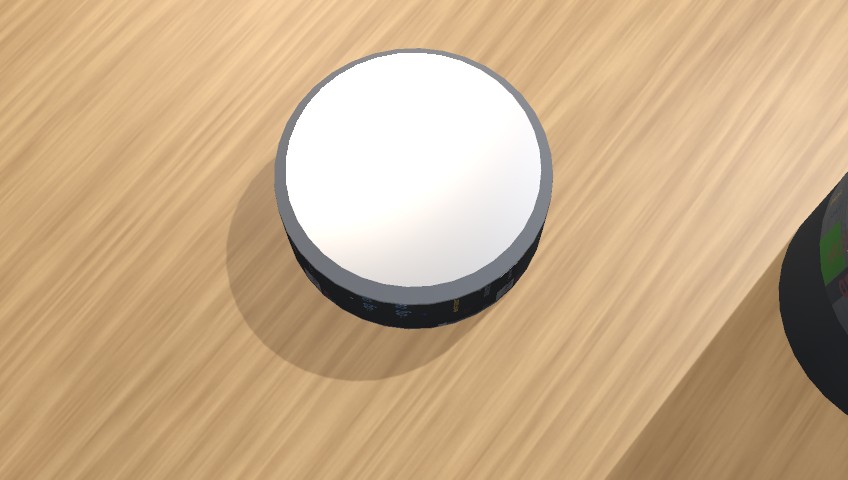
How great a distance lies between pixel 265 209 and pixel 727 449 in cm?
16.5

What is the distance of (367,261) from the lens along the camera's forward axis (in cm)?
32.0

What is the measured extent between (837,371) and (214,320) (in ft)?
0.63

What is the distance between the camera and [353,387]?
0.34m

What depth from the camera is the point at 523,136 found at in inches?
13.13

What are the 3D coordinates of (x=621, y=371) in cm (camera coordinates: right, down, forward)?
(6.2, 4.1, 34.4)

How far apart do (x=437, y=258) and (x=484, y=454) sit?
0.06 metres

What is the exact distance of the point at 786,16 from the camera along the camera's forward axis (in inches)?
15.27

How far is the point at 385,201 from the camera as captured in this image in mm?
326

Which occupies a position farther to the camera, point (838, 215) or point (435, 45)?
point (435, 45)

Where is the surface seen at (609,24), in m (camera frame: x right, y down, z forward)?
(0.065, -0.076, 0.387)

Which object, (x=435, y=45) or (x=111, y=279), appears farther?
(x=435, y=45)

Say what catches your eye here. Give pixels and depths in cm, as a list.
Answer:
- can [413,187]: 32.8 cm

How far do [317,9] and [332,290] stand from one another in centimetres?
11.3

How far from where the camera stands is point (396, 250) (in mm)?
321

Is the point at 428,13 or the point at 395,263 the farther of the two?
the point at 428,13

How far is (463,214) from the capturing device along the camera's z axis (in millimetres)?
325

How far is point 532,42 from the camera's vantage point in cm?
38.5
